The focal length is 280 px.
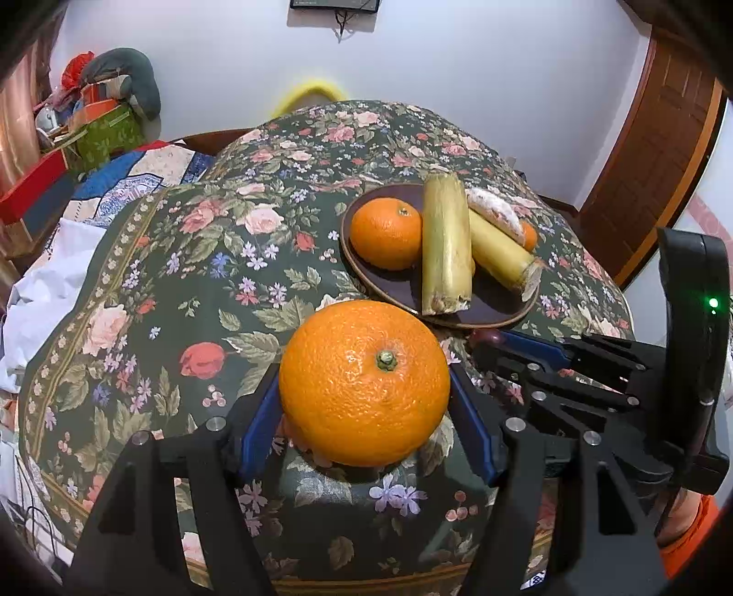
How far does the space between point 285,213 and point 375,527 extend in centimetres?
25.7

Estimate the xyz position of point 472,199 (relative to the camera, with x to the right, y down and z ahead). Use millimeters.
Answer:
(92, -84, 224)

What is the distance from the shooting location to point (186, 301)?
16.6 cm

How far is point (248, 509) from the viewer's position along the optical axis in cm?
9.5

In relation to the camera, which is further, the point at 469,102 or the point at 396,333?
the point at 469,102

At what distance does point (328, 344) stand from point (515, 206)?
1.276ft

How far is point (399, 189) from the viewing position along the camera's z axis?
29.6cm

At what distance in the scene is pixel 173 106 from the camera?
0.961m

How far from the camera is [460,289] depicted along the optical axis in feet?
0.554

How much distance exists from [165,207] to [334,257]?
22.9 centimetres

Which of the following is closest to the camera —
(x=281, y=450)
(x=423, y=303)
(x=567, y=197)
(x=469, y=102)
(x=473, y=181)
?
(x=281, y=450)

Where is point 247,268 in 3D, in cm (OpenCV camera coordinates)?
(-9.2, -2.0, 20.1)

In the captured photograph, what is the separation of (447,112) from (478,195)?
4.737ft

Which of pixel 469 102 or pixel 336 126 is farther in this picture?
pixel 469 102

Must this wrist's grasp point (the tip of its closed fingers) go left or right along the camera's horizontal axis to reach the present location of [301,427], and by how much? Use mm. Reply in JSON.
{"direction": "left", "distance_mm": 22}

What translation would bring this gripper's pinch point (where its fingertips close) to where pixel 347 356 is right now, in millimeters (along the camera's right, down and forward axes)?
(-6, -15, -40)

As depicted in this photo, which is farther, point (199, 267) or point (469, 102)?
point (469, 102)

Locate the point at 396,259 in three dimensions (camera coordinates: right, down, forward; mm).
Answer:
(22, -27, 207)

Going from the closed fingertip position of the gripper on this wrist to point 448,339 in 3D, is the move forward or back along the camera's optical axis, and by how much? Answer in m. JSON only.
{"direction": "forward", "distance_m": 0.061}

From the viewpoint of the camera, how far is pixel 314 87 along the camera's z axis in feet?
3.548

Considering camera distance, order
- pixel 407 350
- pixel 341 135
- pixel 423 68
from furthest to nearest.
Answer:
pixel 423 68 → pixel 341 135 → pixel 407 350

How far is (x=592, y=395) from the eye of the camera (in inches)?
3.65

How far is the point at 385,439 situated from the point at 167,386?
12.9cm

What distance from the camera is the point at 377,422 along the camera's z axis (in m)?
0.083

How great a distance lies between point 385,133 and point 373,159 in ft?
0.330

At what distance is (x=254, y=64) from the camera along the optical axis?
932 millimetres

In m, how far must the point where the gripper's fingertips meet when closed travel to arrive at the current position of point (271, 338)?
0.070
